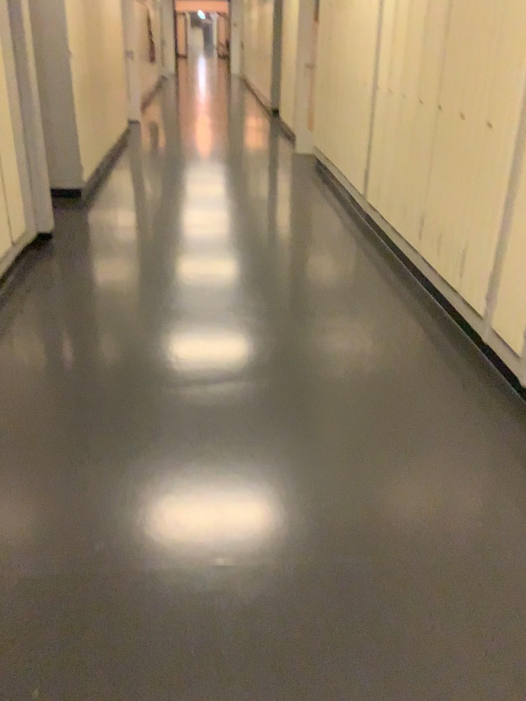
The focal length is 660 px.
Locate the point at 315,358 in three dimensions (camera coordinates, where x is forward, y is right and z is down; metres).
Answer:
(2.94, 0.23, 0.04)

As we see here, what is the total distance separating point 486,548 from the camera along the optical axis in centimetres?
189

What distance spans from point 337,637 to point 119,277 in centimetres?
266

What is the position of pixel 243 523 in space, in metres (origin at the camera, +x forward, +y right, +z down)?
(1.96, -0.06, 0.51)

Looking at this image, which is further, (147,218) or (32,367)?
(147,218)

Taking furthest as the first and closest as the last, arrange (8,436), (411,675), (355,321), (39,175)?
1. (39,175)
2. (355,321)
3. (8,436)
4. (411,675)

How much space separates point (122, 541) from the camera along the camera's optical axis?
187cm

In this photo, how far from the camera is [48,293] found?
11.7 ft

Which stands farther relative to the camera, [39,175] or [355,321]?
[39,175]

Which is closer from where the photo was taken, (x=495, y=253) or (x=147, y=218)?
(x=495, y=253)

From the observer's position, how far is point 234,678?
4.87 ft

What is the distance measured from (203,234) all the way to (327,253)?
89cm

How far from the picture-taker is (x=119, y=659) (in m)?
1.52

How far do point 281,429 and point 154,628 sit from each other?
956 millimetres

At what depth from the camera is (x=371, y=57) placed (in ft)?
14.8

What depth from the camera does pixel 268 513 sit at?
2.00m

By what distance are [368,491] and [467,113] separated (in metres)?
1.83

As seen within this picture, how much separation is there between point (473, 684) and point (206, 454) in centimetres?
109

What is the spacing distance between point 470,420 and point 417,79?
205cm

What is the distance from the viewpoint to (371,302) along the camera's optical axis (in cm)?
355

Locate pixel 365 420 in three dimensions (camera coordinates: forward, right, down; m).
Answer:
(2.49, 0.38, 0.26)

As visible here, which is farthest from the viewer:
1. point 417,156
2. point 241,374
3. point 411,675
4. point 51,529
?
point 417,156

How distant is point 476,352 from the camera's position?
3012mm
